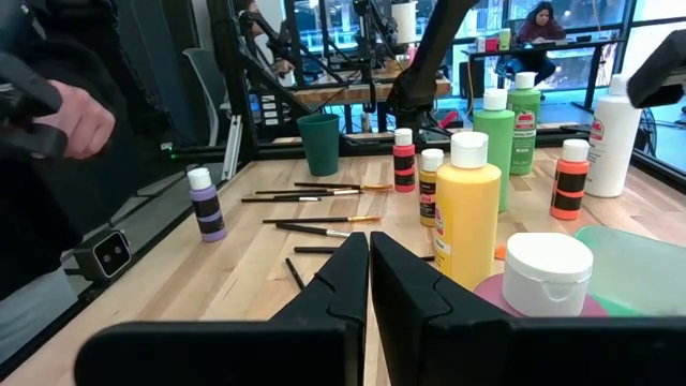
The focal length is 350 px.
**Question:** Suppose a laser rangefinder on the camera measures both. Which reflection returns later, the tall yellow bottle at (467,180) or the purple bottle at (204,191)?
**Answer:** the purple bottle

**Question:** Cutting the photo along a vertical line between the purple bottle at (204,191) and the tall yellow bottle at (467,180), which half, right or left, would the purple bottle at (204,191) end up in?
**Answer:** left

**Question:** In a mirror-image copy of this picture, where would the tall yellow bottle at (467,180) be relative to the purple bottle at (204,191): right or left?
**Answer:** left

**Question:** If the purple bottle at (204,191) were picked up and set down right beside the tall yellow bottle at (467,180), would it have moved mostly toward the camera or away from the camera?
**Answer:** toward the camera

